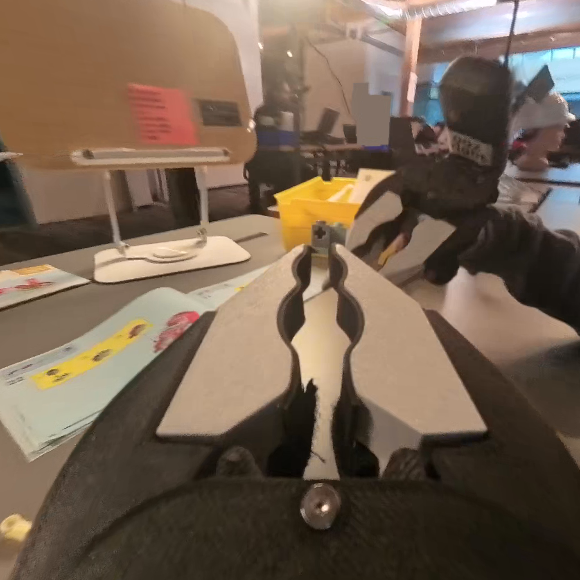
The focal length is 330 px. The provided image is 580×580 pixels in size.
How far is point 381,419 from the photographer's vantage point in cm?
6.7

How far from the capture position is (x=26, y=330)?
1.229 ft

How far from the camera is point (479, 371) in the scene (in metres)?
0.073

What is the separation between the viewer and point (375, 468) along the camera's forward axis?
20.7 cm

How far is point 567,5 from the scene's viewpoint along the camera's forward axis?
13.475 feet

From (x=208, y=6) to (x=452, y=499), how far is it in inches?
244.39

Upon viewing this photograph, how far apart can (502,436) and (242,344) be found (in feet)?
0.199

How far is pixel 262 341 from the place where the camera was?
0.283 ft

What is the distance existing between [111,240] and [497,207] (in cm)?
325.5

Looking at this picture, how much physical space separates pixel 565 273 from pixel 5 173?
4470mm

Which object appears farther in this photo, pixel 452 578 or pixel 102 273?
pixel 102 273

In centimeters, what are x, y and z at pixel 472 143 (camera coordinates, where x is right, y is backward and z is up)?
(14.0, -23.4, 11.1)

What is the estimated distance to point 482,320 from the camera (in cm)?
36.4

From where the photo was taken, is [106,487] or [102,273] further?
[102,273]

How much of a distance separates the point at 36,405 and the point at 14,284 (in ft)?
0.915

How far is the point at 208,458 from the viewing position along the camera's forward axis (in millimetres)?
63

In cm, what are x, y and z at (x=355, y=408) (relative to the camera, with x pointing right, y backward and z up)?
(1.5, -7.1, -2.6)

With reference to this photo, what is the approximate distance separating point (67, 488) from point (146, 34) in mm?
605

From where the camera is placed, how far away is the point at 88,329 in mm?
373

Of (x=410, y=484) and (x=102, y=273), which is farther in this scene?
(x=102, y=273)

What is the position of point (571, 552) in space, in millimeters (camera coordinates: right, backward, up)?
(42, -45, -39)
